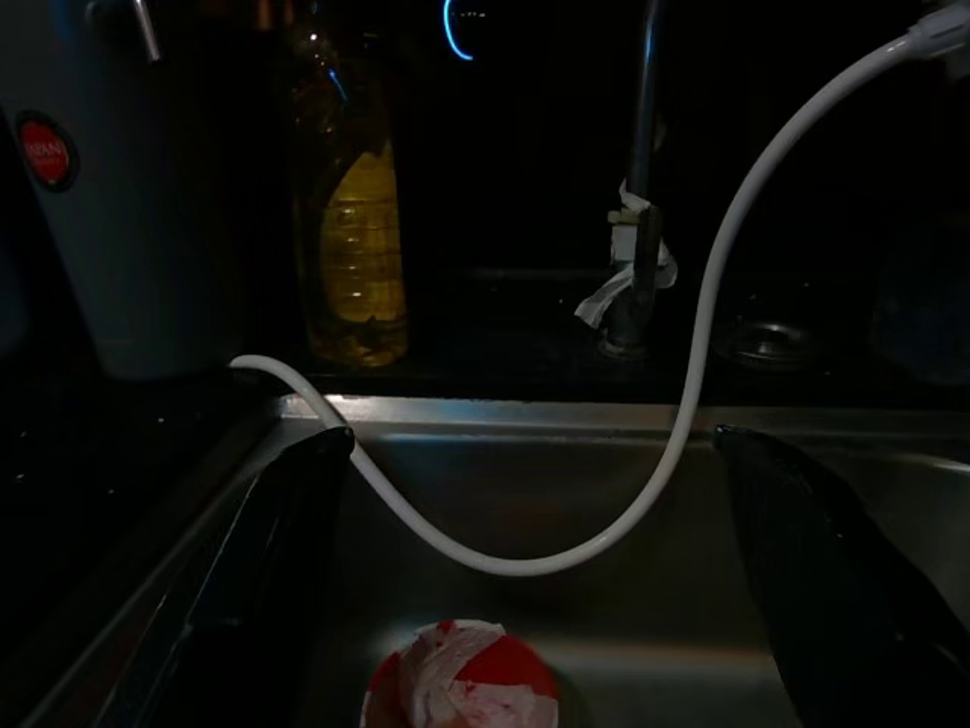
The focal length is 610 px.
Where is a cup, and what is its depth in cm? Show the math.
Position in the image: (458, 677)
Endpoints: (375, 673), (552, 673)
Apparent size = 552 − 375 = 177 px
Real size ≈ 11.6 cm
Distance from the camera = focal length × real size ÷ apparent size = 610 × 11.6 ÷ 177 = 40.0 cm
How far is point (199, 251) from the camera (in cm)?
41.0
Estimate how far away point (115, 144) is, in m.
0.365
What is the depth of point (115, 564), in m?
0.285
